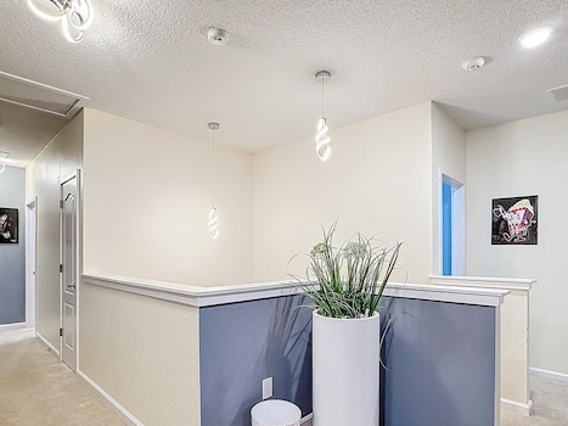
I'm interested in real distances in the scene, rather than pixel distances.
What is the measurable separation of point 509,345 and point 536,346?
46.7 inches

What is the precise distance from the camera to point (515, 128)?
384cm

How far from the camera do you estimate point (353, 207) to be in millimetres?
3716

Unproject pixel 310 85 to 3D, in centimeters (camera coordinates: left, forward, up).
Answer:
(-21, 293, 100)

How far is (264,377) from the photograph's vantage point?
2.08 m

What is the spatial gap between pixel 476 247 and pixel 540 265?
0.60 m

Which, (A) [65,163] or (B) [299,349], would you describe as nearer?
(B) [299,349]

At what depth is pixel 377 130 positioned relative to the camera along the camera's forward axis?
359 cm

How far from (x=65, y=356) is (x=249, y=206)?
276cm

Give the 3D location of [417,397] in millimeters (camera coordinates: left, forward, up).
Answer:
(-803, 2091, -1115)

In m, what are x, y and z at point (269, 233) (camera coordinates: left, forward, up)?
(0.20, 4.62, -0.28)

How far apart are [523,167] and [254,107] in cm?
279

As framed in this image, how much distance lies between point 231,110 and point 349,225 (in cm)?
164

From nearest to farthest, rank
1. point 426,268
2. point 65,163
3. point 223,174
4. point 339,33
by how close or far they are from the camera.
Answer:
point 339,33 < point 426,268 < point 65,163 < point 223,174

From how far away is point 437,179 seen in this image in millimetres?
3245

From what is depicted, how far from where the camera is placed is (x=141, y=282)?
2.31 m

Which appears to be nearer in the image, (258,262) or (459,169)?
(459,169)

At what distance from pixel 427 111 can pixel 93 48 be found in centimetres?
265

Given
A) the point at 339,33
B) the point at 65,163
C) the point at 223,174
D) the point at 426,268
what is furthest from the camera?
the point at 223,174

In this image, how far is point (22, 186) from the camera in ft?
18.1

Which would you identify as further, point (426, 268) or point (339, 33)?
point (426, 268)

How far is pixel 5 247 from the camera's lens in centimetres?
525

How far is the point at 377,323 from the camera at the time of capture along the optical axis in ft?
6.46
